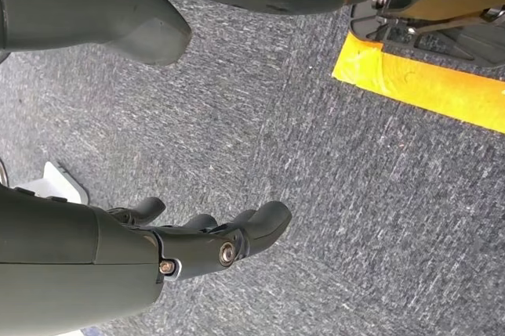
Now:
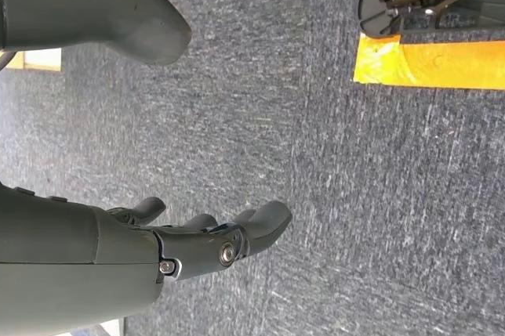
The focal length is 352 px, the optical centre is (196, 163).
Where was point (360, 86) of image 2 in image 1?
[336, 82]
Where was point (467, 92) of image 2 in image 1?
[425, 112]
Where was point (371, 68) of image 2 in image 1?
[350, 68]
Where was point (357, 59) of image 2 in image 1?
[340, 56]
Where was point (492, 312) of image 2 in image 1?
[390, 300]
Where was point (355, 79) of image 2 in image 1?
[333, 75]
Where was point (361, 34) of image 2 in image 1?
[349, 33]
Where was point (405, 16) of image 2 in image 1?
[391, 26]
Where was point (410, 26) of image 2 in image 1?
[394, 36]
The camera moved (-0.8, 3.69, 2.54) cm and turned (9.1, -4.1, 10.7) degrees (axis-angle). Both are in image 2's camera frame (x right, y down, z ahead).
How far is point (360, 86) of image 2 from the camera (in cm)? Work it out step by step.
Match in image 1: (336, 82)
Lens distortion: small
Without the rotation = (336, 82) rotated by (-9.1, 4.1, -10.7) degrees = (349, 111)
Parallax in y = 111 − 86 = 25 px
Pixels from centre = 111 − 163 = -52 px
Depth = (focal length × move down − pixels from centre × move ahead) ÷ parallax = (352 × 3.69 − (-52) × 2.54) ÷ 25 = (1298.88 − (-132.08)) ÷ 25 = 1430.96 ÷ 25 = 57.2 cm
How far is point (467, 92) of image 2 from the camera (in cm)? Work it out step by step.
Match in image 1: (425, 112)
Lens distortion: small
Without the rotation = (425, 112) rotated by (-9.1, 4.1, -10.7) degrees = (448, 122)
Parallax in y = 122 − 92 = 30 px
Pixels from centre = 122 − 163 = -41 px
Depth = (focal length × move down − pixels from centre × move ahead) ÷ parallax = (352 × 3.69 − (-41) × 2.54) ÷ 30 = (1298.88 − (-104.14)) ÷ 30 = 1403.02 ÷ 30 = 46.8 cm
